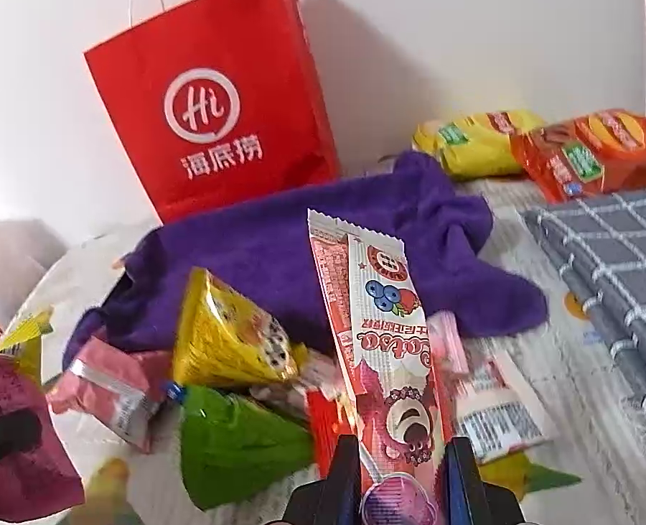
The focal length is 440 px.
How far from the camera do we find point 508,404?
20.7cm

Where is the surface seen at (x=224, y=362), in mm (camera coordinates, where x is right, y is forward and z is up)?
(-55, 235, -53)

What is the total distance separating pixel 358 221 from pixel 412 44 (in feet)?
0.88

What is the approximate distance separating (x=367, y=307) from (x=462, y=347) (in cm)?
14.5

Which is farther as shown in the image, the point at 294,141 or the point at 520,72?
the point at 520,72

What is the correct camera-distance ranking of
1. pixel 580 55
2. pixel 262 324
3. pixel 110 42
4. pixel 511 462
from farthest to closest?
pixel 580 55 > pixel 110 42 > pixel 262 324 > pixel 511 462

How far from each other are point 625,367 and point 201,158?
1.498 ft

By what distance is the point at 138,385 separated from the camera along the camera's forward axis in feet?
0.93

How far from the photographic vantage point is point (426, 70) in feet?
1.74

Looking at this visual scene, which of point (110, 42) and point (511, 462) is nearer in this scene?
point (511, 462)

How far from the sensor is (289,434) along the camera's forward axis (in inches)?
8.58

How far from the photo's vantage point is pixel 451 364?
23.5 centimetres

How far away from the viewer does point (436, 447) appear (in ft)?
0.31

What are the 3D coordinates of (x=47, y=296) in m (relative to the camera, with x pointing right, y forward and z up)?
(-0.409, 0.558, -0.030)

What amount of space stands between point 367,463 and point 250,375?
14.8 centimetres

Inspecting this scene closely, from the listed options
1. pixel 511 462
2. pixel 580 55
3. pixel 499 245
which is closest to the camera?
pixel 511 462

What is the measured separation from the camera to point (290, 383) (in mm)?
243

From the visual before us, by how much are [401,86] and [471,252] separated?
34.4 cm

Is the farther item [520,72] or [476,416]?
[520,72]

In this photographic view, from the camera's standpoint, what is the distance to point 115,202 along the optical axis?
0.65m

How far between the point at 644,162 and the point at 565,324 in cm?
24.3

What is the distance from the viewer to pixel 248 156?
1.589 feet

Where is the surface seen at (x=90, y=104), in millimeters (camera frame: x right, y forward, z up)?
(-351, 564, 244)
